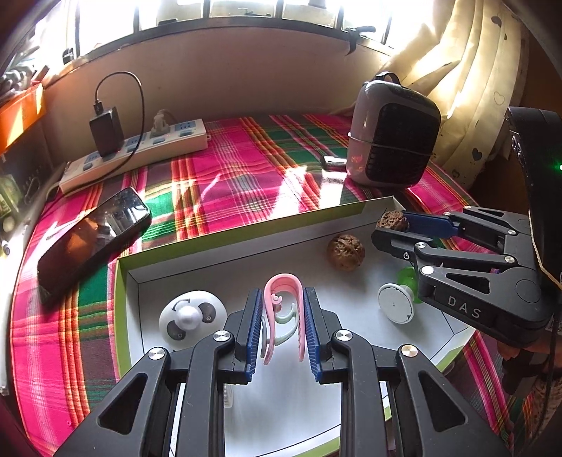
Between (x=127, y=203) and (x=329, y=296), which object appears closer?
(x=329, y=296)

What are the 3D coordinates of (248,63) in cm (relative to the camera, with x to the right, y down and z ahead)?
(-6.3, -34.1, 31.5)

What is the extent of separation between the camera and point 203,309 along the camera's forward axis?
0.120 meters

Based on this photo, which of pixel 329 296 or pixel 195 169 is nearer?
pixel 329 296

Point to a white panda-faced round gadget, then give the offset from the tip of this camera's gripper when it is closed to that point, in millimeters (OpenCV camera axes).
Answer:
(191, 320), offset (-52, 13, -17)

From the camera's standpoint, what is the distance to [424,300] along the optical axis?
0.097 metres

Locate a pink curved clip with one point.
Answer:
(283, 285)

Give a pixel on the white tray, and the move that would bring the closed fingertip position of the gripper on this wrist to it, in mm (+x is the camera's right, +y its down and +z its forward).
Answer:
(218, 253), offset (-46, -24, 23)

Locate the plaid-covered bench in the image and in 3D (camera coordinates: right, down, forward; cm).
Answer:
(225, 176), at (-6.5, -7.3, 23.9)

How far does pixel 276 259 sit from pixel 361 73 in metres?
0.491

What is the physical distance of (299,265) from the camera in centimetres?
16.9

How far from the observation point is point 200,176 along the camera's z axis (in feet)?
0.776

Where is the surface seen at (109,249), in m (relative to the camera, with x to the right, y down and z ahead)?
(-0.160, 0.009, 0.155)

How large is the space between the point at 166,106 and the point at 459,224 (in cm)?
48.6

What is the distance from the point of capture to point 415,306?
0.501 feet

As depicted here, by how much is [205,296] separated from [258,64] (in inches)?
16.78

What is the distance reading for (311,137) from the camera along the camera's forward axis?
0.334 m

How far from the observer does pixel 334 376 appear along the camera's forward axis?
2.55 inches

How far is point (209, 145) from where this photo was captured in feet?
0.956

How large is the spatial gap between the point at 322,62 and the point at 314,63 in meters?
0.019

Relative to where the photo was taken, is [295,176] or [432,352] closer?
[432,352]

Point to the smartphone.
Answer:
(91, 239)
